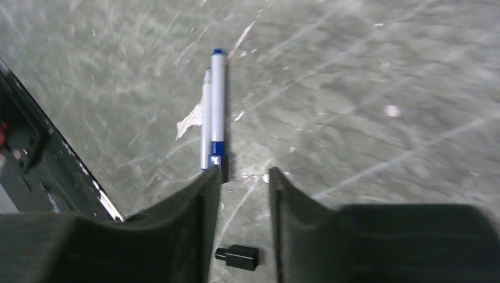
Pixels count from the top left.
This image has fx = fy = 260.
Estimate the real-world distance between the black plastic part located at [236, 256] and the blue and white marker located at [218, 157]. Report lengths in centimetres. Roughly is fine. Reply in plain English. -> My estimate is 8 centimetres.
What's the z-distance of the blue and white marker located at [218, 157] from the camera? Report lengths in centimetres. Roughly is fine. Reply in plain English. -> Approximately 20 centimetres.
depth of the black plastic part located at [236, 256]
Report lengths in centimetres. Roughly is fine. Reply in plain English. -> Maybe 19 centimetres.
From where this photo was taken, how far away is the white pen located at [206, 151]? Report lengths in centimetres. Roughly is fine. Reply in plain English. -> 20 centimetres or so.
